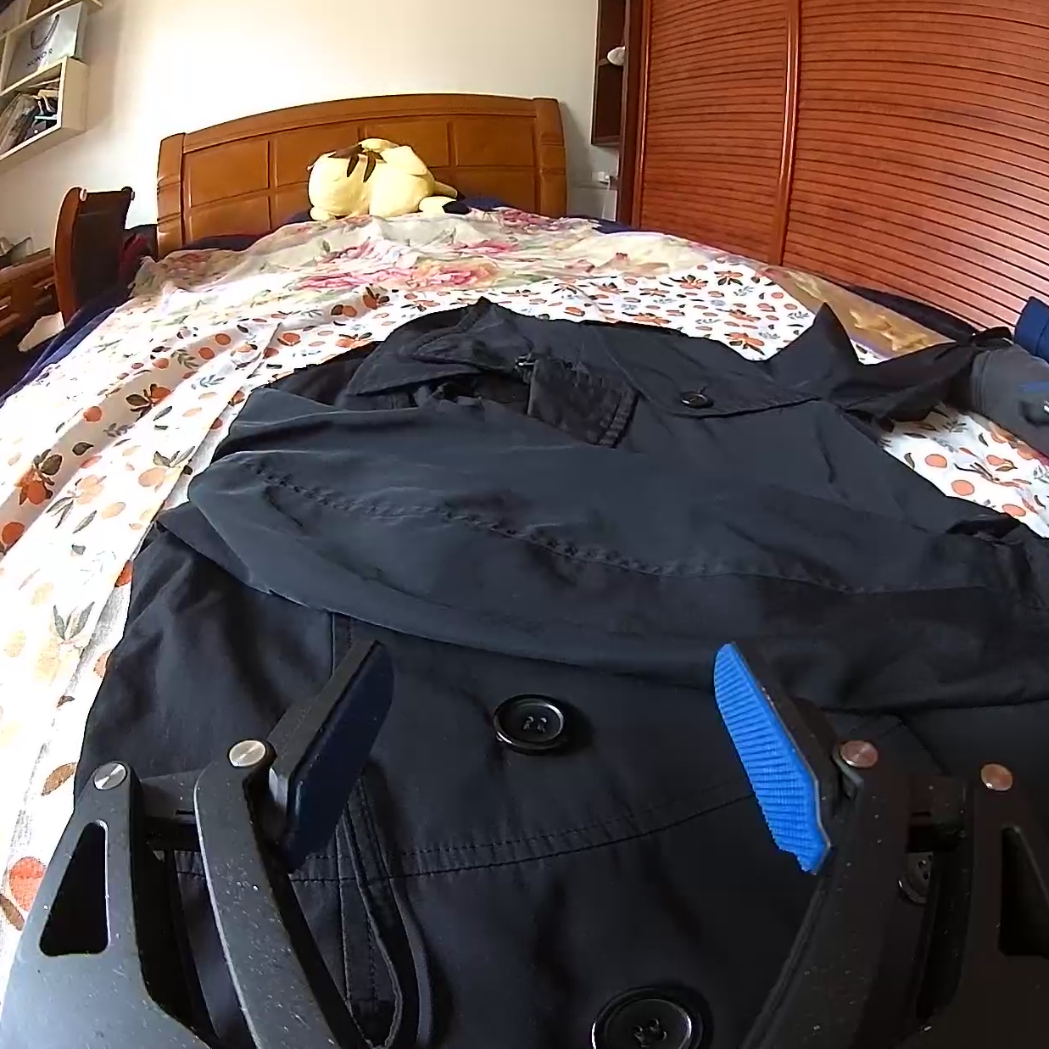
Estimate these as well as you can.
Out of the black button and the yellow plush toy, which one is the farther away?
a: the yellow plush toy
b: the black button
a
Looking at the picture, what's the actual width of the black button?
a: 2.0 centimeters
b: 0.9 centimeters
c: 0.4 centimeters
a
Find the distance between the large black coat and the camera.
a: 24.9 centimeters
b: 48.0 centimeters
a
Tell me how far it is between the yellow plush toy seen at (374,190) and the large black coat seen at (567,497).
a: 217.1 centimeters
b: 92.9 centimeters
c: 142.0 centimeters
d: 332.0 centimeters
c
